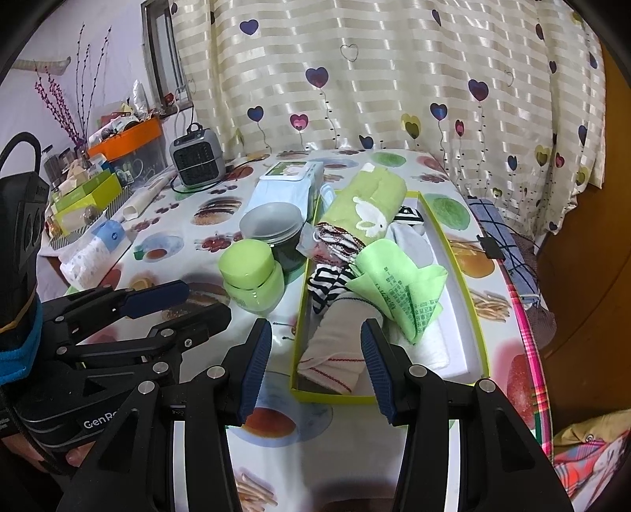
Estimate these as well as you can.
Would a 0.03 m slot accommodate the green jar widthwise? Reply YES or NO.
NO

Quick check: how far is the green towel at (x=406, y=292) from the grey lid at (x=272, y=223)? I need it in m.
0.154 m

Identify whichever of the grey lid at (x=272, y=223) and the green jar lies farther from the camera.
the grey lid

